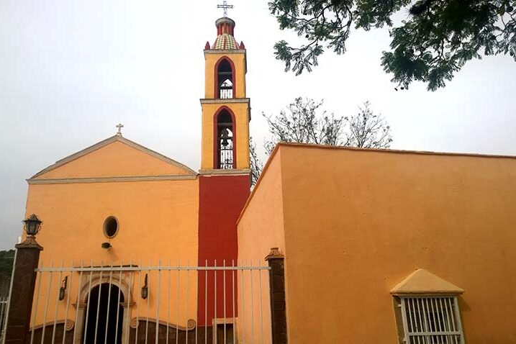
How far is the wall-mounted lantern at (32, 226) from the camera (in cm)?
521.5
